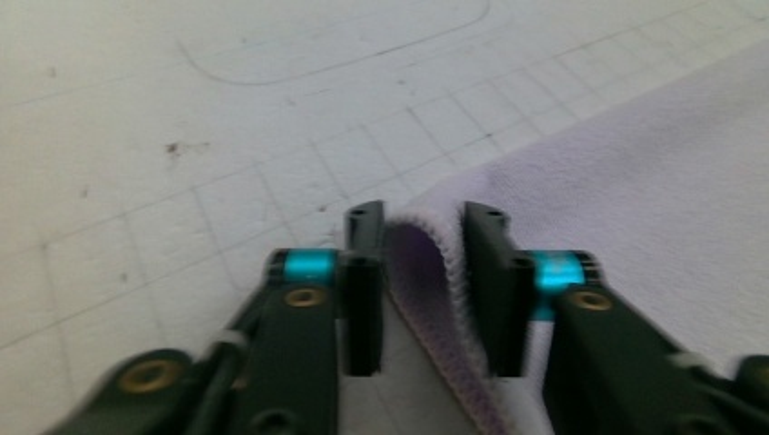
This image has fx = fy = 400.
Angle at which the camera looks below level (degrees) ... 58 degrees
